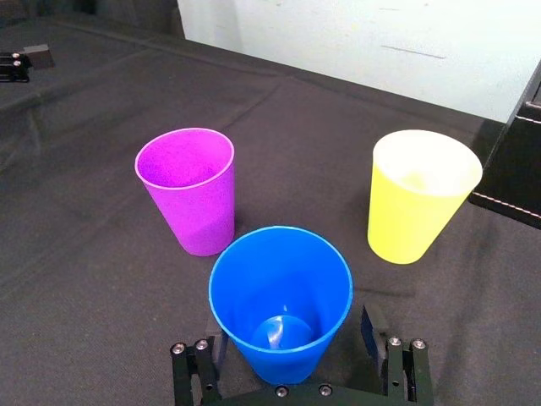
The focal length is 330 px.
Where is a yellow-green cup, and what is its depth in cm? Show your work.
Location: (425, 172)
Opposite edges: (368, 240), (447, 136)
Size in the image = √((447 − 368)² + (240 − 136)²) = 131 px
Actual size ≈ 9.0 cm
Distance from the camera = focal length × actual size ÷ size in the image = 330 × 9.0 ÷ 131 = 22.7 cm
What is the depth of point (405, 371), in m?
0.144
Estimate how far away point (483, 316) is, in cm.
21.9
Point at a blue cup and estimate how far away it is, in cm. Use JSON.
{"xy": [281, 285], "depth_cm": 20.1}
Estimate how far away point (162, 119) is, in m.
0.400
